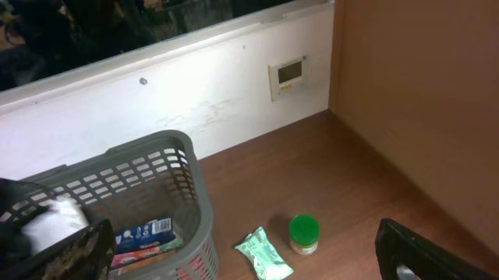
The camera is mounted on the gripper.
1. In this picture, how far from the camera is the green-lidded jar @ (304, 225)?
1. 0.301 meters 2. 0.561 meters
2
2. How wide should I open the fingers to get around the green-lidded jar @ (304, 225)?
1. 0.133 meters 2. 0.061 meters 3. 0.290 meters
2
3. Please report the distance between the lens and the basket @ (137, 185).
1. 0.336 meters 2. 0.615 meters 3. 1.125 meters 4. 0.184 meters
2
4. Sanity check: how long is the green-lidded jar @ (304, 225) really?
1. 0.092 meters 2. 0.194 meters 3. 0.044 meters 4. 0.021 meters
1
